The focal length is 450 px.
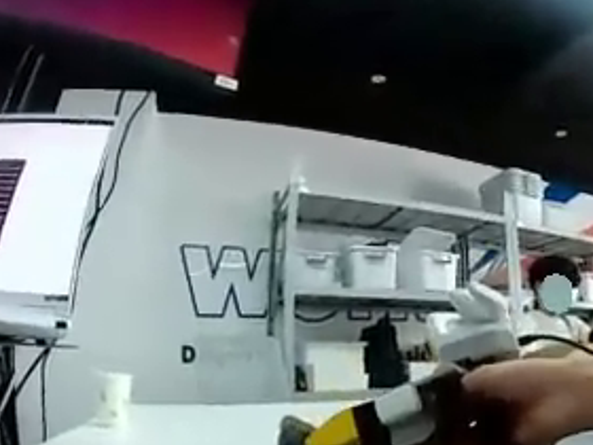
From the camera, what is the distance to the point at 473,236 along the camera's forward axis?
325.4 centimetres

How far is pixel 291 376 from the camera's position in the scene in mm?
2154

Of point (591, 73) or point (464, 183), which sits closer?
point (591, 73)

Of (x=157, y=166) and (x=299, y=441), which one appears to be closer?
(x=299, y=441)

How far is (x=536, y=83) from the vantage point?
9.448 ft

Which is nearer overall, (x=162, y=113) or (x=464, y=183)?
(x=162, y=113)

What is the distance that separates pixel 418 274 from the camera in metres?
2.555

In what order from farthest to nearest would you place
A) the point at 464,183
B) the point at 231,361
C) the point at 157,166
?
1. the point at 464,183
2. the point at 157,166
3. the point at 231,361

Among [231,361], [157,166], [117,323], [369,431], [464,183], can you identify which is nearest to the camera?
[369,431]

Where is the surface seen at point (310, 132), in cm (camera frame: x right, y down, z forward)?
(7.8, -68.2, 339.8)

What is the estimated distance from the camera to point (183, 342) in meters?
2.728

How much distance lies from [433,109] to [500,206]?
919 mm

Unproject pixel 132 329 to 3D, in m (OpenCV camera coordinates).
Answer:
(-1.048, 0.586, 2.598)

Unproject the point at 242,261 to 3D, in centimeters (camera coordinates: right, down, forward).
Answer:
(-36.4, 24.7, 298.3)

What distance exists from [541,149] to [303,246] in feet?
7.451

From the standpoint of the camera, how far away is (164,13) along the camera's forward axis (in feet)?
1.654

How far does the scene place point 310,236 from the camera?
121.11 inches

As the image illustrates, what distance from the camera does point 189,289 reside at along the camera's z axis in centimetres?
284.3

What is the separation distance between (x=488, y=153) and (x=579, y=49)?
1344 mm

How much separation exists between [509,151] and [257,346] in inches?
109.66

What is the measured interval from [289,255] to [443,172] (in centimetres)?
186.7

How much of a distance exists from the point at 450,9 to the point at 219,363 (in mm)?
2365

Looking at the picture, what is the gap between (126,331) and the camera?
2.564 meters
